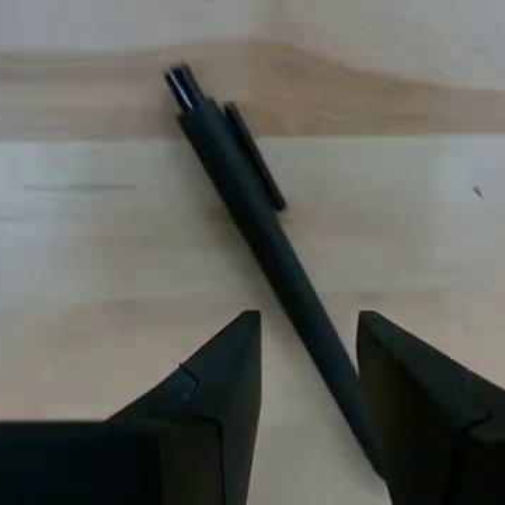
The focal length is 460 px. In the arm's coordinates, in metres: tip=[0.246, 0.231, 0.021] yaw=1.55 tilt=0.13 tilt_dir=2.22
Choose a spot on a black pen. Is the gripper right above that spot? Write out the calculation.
Black pen: pixel (271, 246)
Going straight down, the gripper lands at: (304, 309)
Error right in the picture ≈ -0.009 m
Error up in the picture ≈ 0.019 m
Picture right, in the arm's axes = (cos(yaw), sin(yaw)) = (cos(1.55), sin(1.55)) = (0.021, 1.000)
Picture up, in the arm's axes = (-sin(yaw), cos(yaw)) = (-1.000, 0.021)
Move = error right × picture right + error up × picture up = -0.009 × (0.021, 1.000) + 0.019 × (-1.000, 0.021) = (-0.019, -0.009) m
Target = tip + move = (0.246, 0.231) + (-0.019, -0.009) = (0.227, 0.222) m
Distance to move = √((-0.019)² + (-0.009)²) = 0.021 m
Lined up (within 0.02 m)? 0.021 ≥ 0.02, so no
